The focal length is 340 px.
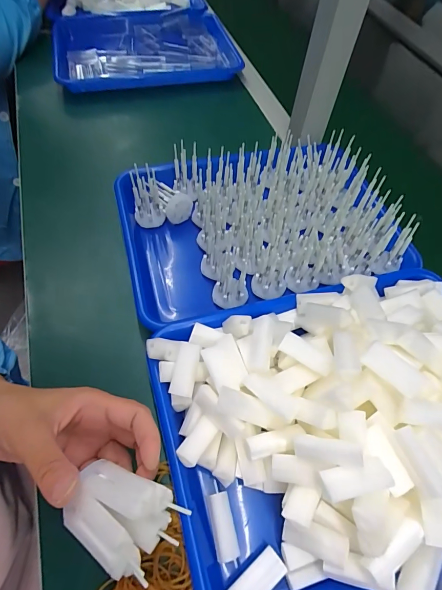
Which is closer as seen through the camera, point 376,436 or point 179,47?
point 376,436

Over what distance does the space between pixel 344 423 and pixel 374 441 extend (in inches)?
1.20

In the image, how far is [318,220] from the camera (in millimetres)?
442

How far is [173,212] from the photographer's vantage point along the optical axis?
0.428m

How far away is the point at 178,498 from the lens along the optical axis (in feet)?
0.879

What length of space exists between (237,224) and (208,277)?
0.078 meters

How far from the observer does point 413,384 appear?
251 mm

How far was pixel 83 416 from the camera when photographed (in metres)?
0.244

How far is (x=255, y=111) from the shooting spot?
623mm

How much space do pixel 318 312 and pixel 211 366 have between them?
0.111m

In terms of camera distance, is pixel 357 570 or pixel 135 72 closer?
pixel 357 570

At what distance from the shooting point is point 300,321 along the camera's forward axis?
349 mm

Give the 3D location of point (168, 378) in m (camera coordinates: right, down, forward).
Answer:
(-0.046, 0.074, 0.298)

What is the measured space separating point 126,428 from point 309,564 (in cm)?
17.0

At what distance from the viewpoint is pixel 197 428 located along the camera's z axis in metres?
0.271

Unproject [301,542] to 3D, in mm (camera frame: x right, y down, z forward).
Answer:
(59, 181, 243)

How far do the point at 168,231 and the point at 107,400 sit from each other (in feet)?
0.817

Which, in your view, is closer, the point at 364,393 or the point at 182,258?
the point at 364,393

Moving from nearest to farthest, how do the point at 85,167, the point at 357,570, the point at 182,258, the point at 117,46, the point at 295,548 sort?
the point at 357,570
the point at 295,548
the point at 182,258
the point at 85,167
the point at 117,46

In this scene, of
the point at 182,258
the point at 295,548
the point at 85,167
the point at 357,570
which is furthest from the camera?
the point at 85,167

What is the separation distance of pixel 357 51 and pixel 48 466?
5.222 ft

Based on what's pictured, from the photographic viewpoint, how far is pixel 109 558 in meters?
0.177

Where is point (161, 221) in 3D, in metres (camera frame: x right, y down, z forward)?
(-0.076, -0.093, 0.438)
